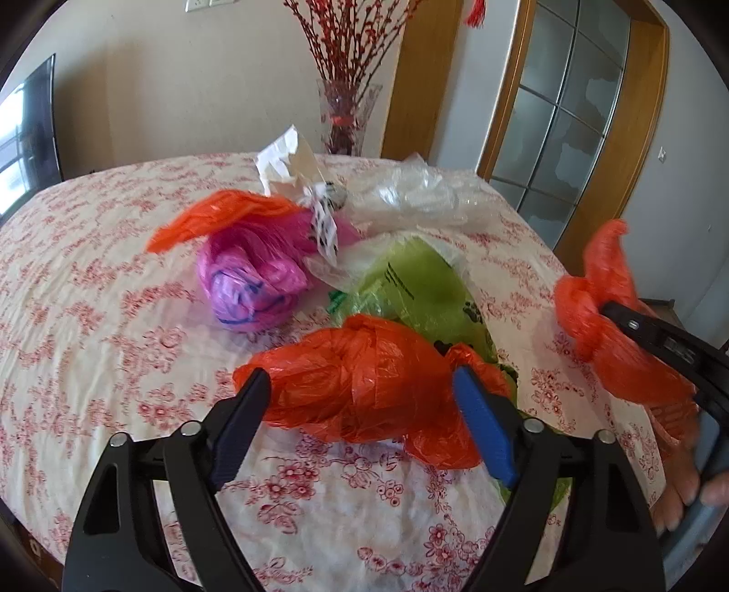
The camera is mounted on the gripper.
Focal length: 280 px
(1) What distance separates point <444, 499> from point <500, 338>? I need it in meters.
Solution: 0.131 meters
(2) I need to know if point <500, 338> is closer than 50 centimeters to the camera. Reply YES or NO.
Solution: YES
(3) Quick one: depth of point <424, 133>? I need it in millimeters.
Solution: 780 millimeters
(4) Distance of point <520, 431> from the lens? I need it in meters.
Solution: 0.068 meters
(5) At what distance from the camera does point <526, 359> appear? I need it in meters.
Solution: 0.188 meters
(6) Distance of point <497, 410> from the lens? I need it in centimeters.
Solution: 7.8 centimeters
